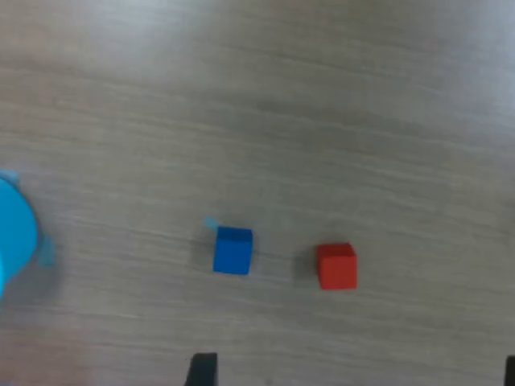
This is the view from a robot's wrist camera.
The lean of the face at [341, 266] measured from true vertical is 89°.
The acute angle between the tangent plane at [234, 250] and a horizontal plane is 6°.
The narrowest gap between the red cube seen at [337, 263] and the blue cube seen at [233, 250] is 4.8 centimeters.
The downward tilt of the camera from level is 75°.
